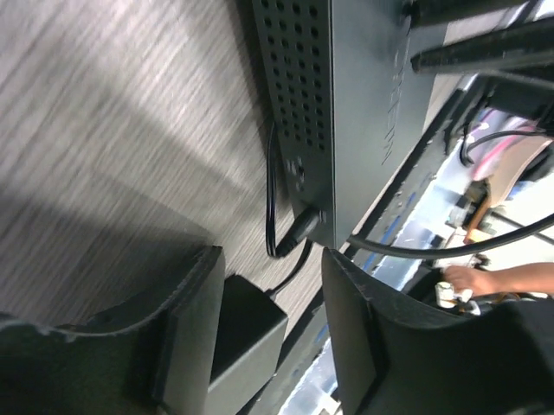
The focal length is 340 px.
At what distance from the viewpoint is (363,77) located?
109 millimetres

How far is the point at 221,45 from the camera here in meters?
0.103

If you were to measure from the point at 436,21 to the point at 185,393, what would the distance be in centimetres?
13.5

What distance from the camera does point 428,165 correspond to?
15.56 inches

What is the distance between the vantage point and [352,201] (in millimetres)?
157

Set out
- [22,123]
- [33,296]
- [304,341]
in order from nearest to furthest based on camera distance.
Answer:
[22,123] < [33,296] < [304,341]

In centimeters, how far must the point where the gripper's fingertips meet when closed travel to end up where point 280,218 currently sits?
3.9

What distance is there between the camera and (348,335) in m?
0.091

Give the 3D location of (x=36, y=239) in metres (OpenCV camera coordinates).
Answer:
(-0.063, 0.008, 0.088)

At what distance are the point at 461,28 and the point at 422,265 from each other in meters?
0.730

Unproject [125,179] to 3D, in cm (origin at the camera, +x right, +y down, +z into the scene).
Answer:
(-4.5, -0.9, 10.0)

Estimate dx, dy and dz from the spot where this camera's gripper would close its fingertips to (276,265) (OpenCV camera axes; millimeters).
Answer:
(3, 17, 63)

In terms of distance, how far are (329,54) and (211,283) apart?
8.1cm

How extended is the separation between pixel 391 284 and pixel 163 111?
612mm

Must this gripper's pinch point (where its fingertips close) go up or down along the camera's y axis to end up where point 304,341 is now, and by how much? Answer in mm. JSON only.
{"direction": "down", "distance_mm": 122}

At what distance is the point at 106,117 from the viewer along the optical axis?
0.285 feet

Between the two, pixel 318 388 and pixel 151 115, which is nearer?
pixel 151 115

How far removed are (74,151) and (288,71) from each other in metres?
0.063

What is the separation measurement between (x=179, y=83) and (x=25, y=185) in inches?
1.88

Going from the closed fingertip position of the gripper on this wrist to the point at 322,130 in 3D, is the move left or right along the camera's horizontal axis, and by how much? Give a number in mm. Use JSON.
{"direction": "right", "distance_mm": 18}

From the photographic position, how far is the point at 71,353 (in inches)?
1.70

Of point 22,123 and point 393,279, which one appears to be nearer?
point 22,123

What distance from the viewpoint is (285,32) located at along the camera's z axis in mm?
92

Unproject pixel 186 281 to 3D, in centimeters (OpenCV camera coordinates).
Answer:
(-2.7, 2.1, 10.0)

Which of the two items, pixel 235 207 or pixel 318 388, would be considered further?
pixel 318 388

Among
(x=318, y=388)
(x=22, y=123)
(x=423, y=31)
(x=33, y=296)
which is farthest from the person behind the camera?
(x=318, y=388)

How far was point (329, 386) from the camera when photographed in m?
0.672
